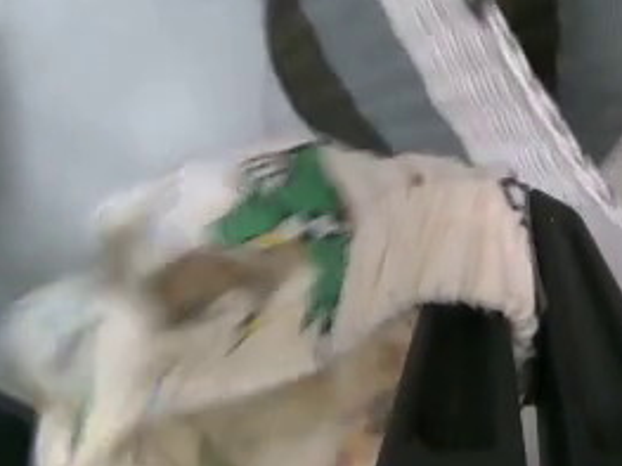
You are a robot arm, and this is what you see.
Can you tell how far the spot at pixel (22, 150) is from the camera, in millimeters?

About 849mm

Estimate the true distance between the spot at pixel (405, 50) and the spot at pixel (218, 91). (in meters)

About 0.326m

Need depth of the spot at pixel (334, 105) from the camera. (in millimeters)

About 842mm

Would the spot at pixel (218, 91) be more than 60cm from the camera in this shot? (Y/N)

Y

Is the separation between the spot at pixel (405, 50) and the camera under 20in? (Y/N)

N

